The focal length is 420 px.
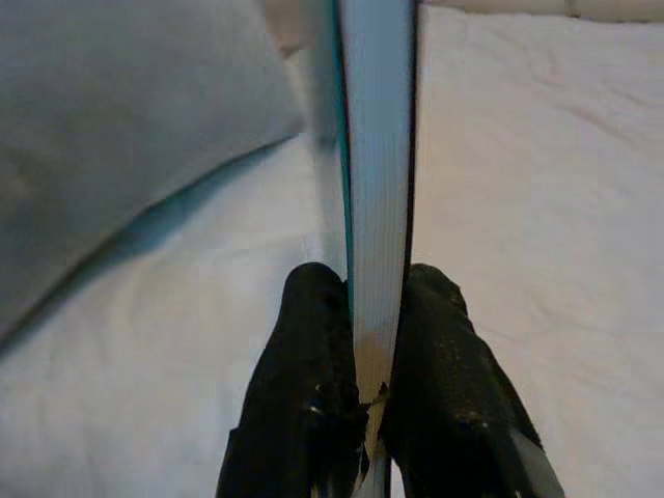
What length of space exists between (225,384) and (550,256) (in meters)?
0.273

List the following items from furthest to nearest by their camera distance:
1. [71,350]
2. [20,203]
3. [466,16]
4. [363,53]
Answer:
1. [466,16]
2. [71,350]
3. [20,203]
4. [363,53]

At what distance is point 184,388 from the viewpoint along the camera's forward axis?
0.835 feet

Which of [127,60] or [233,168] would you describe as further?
[233,168]

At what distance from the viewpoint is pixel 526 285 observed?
0.323 meters

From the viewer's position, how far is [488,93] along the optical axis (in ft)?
1.978

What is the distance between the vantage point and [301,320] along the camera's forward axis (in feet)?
0.234

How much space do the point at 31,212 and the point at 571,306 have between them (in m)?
0.356

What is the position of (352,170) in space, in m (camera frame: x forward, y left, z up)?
(0.063, -0.003, 0.011)

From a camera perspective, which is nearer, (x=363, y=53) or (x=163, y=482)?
(x=363, y=53)

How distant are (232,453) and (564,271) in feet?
1.127

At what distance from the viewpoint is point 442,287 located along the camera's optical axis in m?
0.080

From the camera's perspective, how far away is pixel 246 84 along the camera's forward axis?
366 millimetres

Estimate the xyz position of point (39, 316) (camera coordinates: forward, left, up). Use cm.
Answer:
(26.9, 18.7, -4.6)

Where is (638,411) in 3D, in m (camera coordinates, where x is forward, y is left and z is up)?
(0.253, -0.183, -0.099)

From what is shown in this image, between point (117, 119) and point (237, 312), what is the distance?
14.6 centimetres

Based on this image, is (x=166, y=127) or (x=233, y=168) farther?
(x=233, y=168)

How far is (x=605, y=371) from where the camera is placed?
0.271m

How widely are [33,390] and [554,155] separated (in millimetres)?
521

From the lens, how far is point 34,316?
264 mm

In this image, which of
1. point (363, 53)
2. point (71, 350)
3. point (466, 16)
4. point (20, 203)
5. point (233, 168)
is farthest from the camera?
point (466, 16)

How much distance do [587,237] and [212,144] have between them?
1.082 feet

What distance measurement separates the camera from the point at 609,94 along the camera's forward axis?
0.615 m
